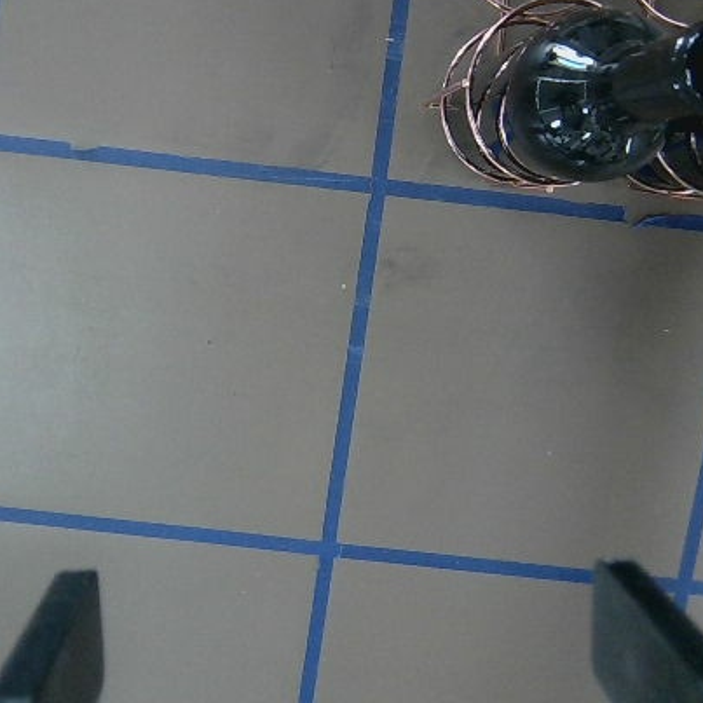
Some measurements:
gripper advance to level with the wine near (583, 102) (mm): 168
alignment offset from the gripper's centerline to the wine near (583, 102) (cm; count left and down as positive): [-10.6, -11.5]
